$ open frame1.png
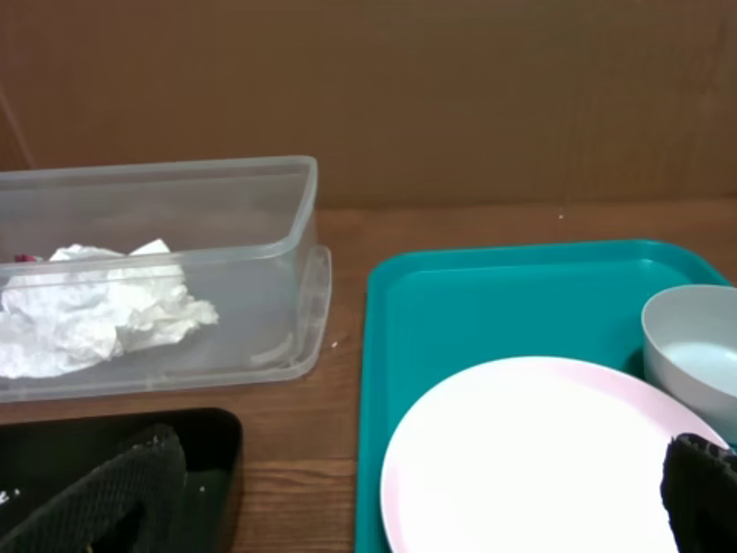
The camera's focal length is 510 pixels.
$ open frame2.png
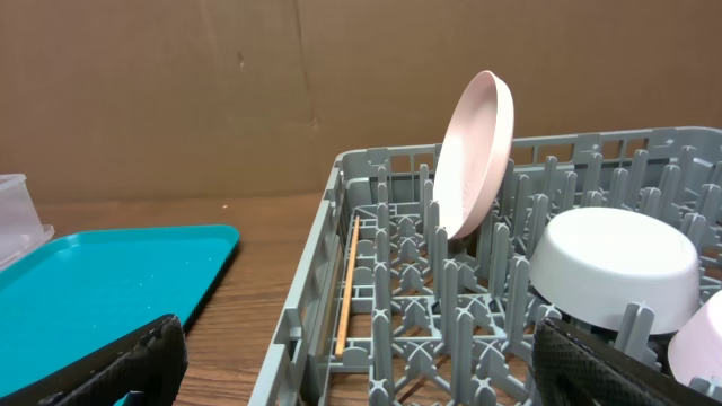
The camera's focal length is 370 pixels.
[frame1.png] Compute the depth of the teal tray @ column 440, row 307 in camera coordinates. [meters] 0.42 m
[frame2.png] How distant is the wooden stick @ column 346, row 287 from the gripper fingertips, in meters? 0.28 m
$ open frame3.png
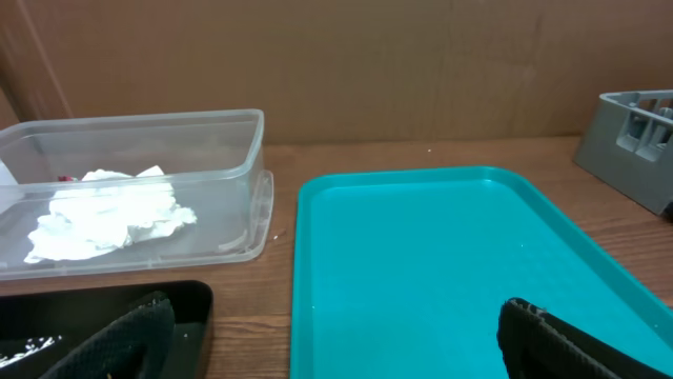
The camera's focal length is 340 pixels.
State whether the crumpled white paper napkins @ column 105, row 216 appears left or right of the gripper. Left
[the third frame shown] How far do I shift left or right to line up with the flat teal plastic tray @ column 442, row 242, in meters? Right 0.11 m
